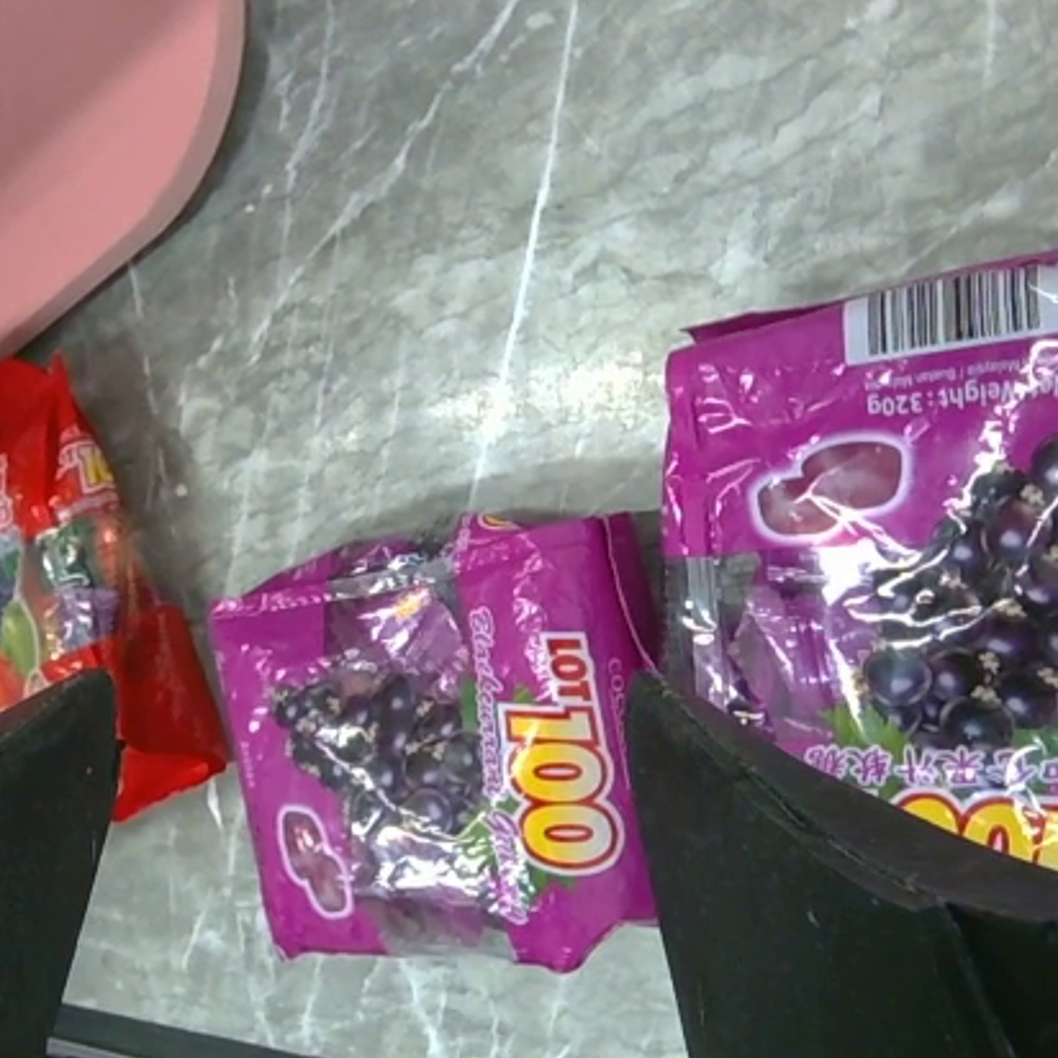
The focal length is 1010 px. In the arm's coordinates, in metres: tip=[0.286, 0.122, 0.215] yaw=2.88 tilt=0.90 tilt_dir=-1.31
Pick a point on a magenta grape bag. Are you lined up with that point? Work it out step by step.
Magenta grape bag: at (427, 692)
Where the gripper would land if lowered straight down: (685, 582)
Offset right in the image ≈ -0.078 m
Offset up in the image ≈ -0.038 m
Image right, in the arm's axes = (cos(yaw), sin(yaw)) = (cos(2.88), sin(2.88)) = (-0.966, 0.259)
Image up, in the arm's axes = (-sin(yaw), cos(yaw)) = (-0.259, -0.966)
Move = offset right × image right + offset up × image up = -0.078 × (-0.966, 0.259) + (-0.038) × (-0.259, -0.966) = (0.085, 0.017) m
New position = tip + move = (0.286, 0.122) + (0.085, 0.017) = (0.371, 0.139) m
Distance to move = √(0.085² + 0.017²) = 0.087 m
Lined up (within 0.02 m)? 0.087 ≥ 0.02, so no
